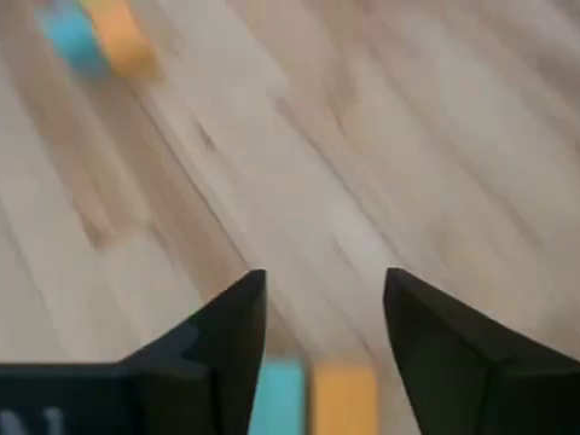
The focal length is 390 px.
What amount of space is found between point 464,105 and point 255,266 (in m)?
0.167

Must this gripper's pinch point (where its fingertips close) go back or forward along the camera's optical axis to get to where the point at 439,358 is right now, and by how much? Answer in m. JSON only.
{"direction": "back", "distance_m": 0.036}

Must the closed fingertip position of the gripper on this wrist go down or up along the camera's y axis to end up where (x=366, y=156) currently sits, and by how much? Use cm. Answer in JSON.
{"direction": "up", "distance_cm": 5.8}

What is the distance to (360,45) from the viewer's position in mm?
270

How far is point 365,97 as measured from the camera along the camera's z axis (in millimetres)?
259

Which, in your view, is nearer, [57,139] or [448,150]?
[448,150]

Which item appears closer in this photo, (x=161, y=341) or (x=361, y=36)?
(x=161, y=341)

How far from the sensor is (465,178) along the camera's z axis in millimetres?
236

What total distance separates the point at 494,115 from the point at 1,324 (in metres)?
0.337

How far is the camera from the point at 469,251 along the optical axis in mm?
224

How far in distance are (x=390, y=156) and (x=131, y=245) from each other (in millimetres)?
174

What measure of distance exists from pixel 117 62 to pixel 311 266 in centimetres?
19.7

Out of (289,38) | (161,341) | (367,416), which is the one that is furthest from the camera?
(289,38)

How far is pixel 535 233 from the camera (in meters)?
0.223

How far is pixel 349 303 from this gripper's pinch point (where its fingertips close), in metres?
0.120

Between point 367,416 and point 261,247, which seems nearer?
point 367,416

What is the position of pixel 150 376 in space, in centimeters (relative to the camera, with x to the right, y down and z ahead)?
(-1.5, 1.7, 4.0)

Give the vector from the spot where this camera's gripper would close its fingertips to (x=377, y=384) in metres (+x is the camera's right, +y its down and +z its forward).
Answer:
(0.036, 0.071, 0.100)

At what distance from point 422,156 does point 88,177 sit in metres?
0.221

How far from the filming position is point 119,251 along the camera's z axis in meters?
0.247

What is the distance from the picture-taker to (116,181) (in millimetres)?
261

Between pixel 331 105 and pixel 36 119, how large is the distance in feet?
0.699

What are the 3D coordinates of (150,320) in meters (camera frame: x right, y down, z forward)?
(-0.084, 0.062, 0.233)

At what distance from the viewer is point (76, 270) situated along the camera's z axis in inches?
9.72

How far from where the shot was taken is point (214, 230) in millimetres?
244

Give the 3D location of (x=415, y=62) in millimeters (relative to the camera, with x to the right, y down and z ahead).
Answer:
(84, -104, 262)

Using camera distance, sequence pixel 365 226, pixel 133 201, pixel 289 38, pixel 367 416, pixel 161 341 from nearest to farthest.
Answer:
pixel 161 341 < pixel 367 416 < pixel 365 226 < pixel 133 201 < pixel 289 38
